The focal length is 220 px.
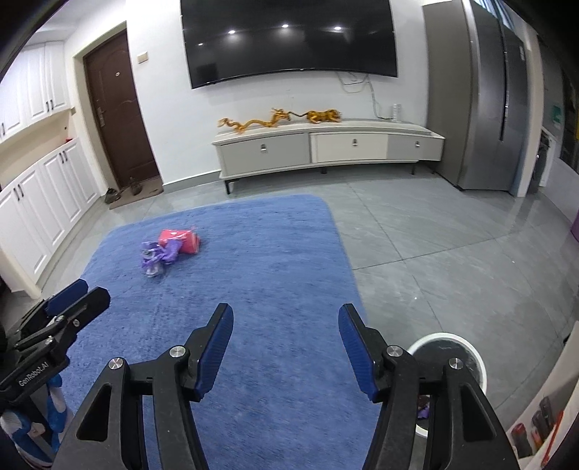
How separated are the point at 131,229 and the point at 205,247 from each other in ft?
0.869

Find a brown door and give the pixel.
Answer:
(115, 108)

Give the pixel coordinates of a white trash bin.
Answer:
(470, 357)

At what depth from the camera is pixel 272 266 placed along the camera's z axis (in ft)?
1.052

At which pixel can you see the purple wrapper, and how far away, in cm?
(159, 255), 32.5 cm

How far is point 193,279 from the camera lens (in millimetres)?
319

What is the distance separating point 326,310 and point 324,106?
164.2 centimetres

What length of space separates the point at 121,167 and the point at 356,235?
2574 mm

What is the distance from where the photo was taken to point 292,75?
1215 mm

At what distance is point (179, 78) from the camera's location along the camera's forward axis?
43.08 inches

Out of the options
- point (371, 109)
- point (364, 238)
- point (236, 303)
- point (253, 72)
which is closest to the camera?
point (236, 303)

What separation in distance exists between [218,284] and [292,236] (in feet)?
0.465

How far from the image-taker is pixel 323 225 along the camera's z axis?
377mm

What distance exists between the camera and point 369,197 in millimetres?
1324

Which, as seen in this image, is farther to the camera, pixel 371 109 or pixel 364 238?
pixel 371 109

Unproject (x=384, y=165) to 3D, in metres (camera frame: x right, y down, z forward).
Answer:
(0.835, -0.733, 1.663)

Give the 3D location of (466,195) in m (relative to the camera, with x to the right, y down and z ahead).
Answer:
(1.441, -0.451, 1.298)

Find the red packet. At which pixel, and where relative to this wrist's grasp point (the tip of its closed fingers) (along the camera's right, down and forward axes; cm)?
(181, 240), offset (-17.6, -5.6, 21.3)

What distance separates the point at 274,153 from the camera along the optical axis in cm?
136.1

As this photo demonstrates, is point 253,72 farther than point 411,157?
No

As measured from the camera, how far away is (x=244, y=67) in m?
1.099
